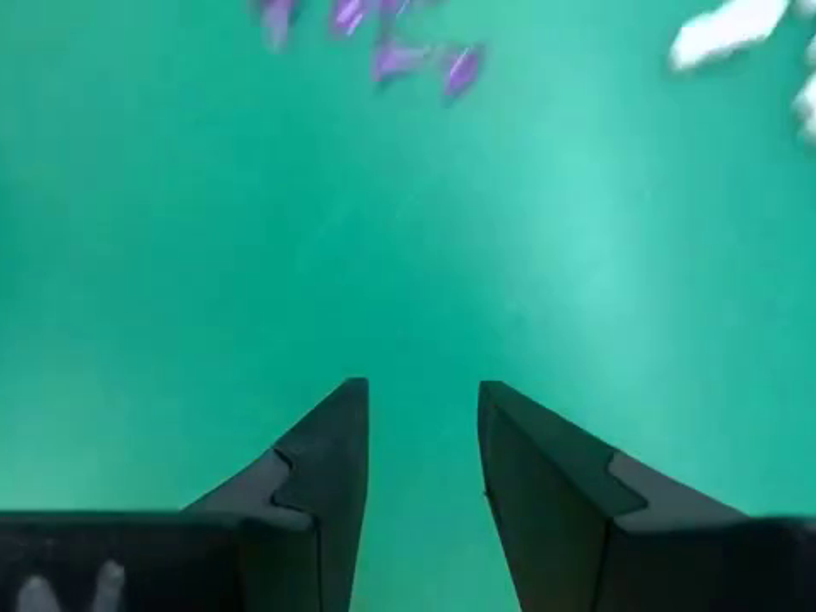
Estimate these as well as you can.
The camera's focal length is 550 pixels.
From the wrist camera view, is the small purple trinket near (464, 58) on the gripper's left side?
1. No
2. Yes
1.
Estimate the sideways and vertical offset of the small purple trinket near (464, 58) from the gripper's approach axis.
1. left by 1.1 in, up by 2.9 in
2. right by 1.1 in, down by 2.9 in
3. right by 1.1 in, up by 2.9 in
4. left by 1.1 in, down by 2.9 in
3.
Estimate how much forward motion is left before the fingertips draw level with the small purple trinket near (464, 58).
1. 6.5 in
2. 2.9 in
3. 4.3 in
1.
